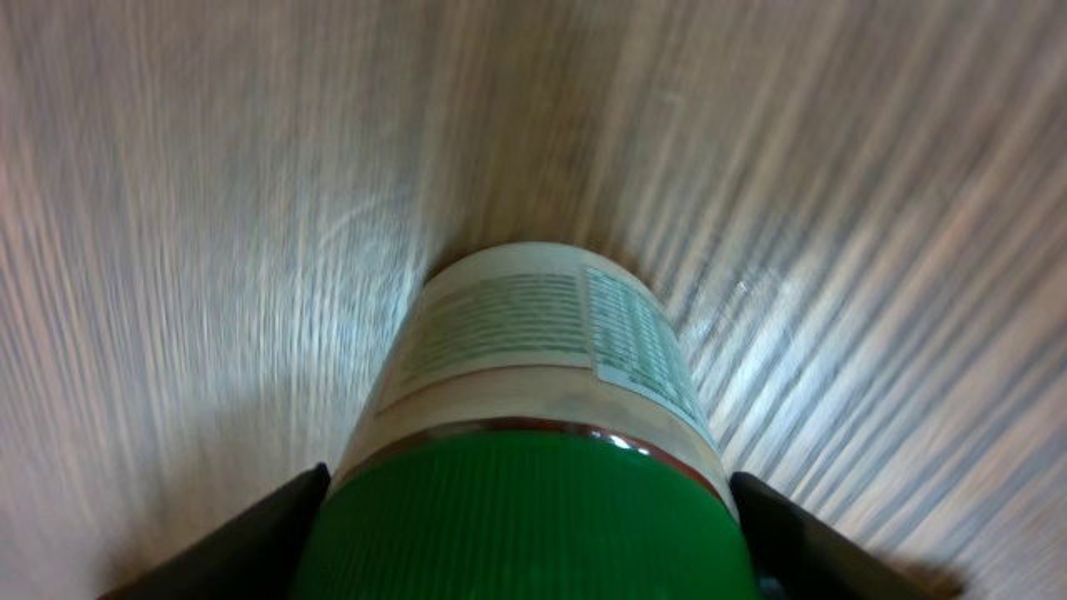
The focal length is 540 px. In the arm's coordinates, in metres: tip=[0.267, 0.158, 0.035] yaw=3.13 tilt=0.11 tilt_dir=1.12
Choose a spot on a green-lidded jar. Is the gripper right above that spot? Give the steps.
Green-lidded jar: pixel (534, 357)
Where the gripper would land: (538, 341)
Offset right in the image: about 0.001 m
Offset up in the image: about 0.028 m (as if seen from straight overhead; perspective puts the point's pixel below the landing spot)
Image right, in the arm's axes = (cos(yaw), sin(yaw)) = (cos(3.13), sin(3.13)) = (-1.000, 0.012)
Image up, in the arm's axes = (-sin(yaw), cos(yaw)) = (-0.012, -1.000)
Move = offset right * image right + offset up * image up = 0.001 * (-1.000, 0.012) + 0.028 * (-0.012, -1.000) = (-0.001, -0.028) m
Target = tip + move = (0.267, 0.158) + (-0.001, -0.028) = (0.266, 0.130) m
Length of the move = sqrt((-0.001)^2 + (-0.028)^2) = 0.028 m
Lined up (within 0.02 m)? 0.028 >= 0.02, so no
